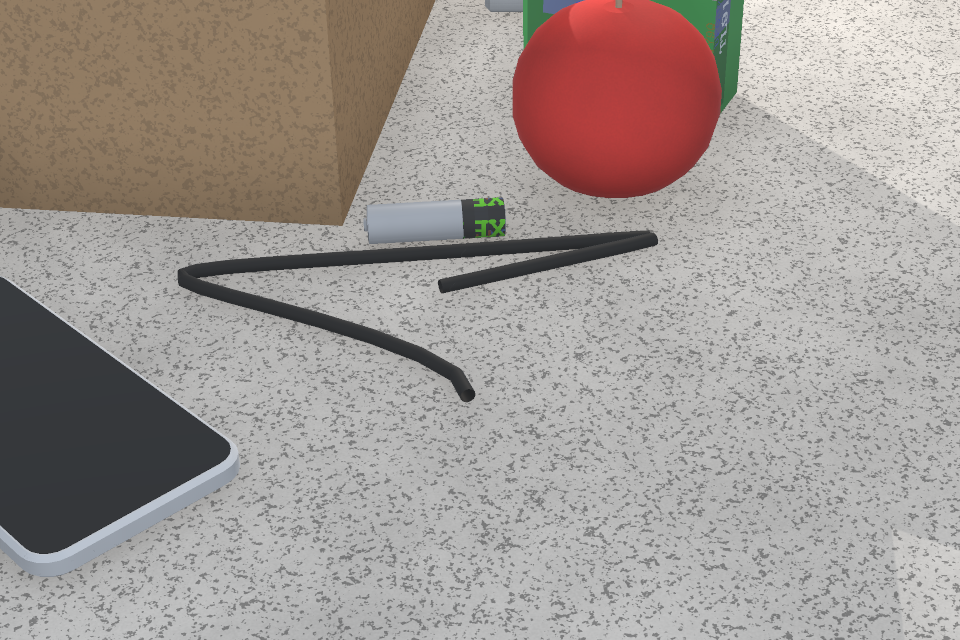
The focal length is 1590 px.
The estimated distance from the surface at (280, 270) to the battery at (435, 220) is 5.8 centimeters.
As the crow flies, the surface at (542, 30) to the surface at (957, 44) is 23.5 centimeters.
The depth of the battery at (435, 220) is 57.1 centimeters.
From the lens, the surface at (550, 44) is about 57.1 centimeters away.
